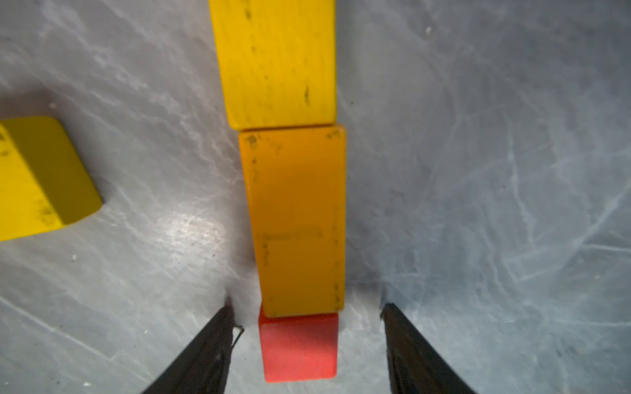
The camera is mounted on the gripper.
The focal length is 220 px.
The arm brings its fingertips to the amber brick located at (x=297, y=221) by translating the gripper 0.004 metres to the left, 0.050 metres up and 0.006 metres back.
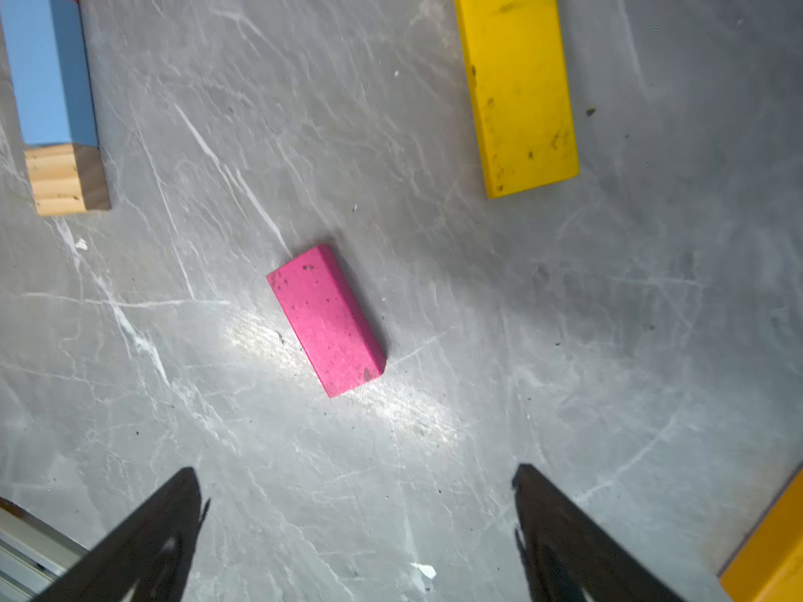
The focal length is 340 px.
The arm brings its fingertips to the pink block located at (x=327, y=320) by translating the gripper 0.014 metres to the left, 0.012 metres up and 0.065 metres forward.
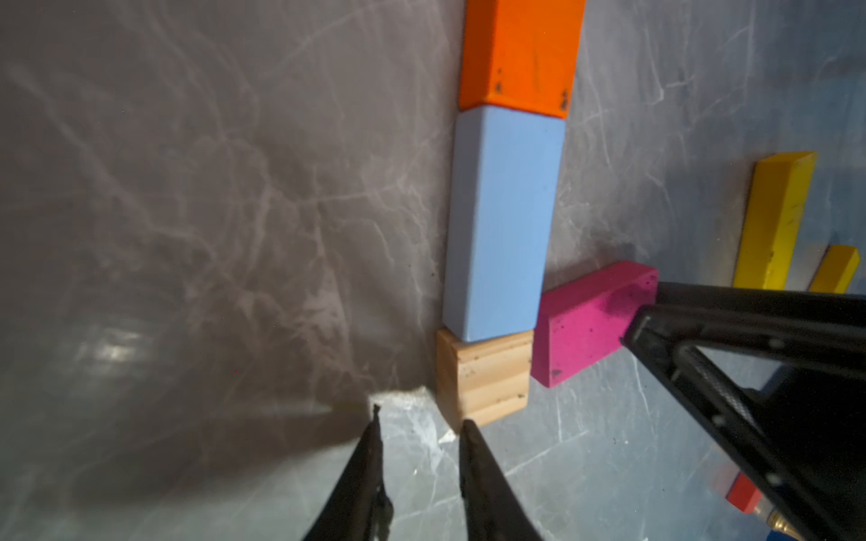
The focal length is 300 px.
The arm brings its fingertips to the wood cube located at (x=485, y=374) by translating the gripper 0.020 metres to the right, 0.016 metres up and 0.009 metres forward.
